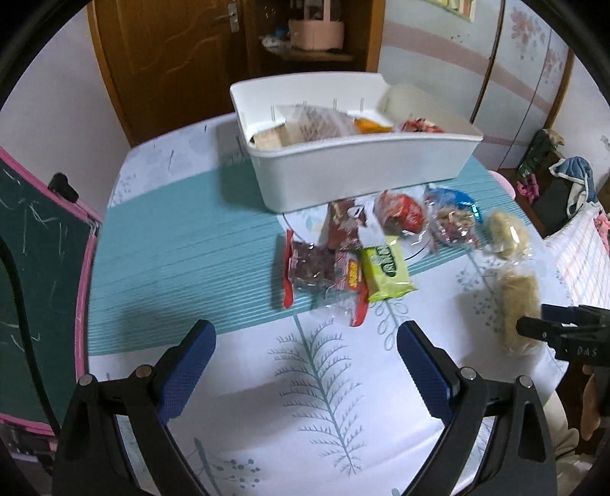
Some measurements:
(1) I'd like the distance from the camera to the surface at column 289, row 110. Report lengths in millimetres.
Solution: 230 mm
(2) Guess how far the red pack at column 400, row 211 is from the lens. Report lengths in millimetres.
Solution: 211 mm
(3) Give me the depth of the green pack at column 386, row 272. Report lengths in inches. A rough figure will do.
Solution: 8 in
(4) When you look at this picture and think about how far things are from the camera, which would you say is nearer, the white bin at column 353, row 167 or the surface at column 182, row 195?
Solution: the white bin at column 353, row 167
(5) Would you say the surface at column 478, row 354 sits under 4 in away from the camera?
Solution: nope
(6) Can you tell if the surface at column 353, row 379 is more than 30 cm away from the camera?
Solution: nope
